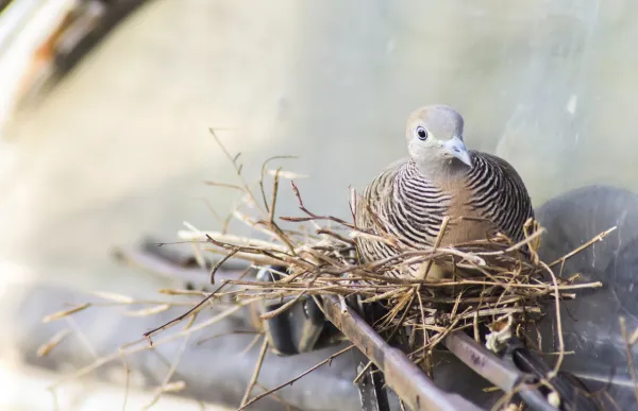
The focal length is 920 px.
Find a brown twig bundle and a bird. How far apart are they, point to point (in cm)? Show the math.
Brown twig bundle: pixel (406, 302), depth ≈ 40.2 cm
Bird: pixel (438, 195), depth ≈ 41.8 cm
Gap in the image plane ≈ 4.9 cm
Depth gap = 41.8 − 40.2 = 1.6 cm
Total distance = √(gap in the image plane² + depth gap²) = √(4.9² + 1.6²) = 5.2 cm
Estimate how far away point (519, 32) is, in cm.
52.1
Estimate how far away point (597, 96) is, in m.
0.457
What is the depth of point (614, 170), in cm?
44.4
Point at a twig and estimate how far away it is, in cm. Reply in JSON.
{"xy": [584, 246], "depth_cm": 37.3}
